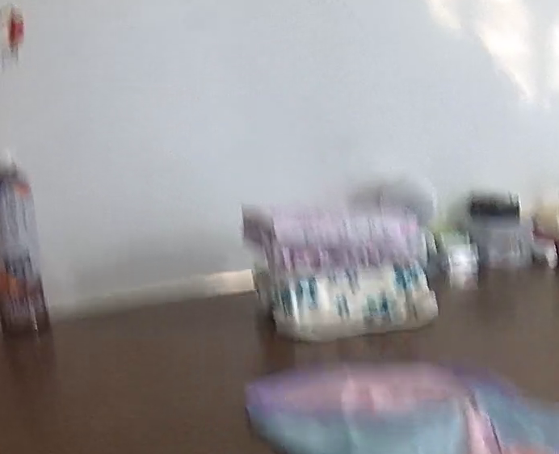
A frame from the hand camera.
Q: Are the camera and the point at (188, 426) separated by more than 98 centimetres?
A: No
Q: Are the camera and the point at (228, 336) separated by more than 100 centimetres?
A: No
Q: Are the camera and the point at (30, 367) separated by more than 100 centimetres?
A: No
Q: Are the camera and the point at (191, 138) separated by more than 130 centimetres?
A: No
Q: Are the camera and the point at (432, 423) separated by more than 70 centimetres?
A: No
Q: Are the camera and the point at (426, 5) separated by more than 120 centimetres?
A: No
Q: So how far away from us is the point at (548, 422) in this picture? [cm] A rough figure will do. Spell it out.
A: Thirty-seven centimetres
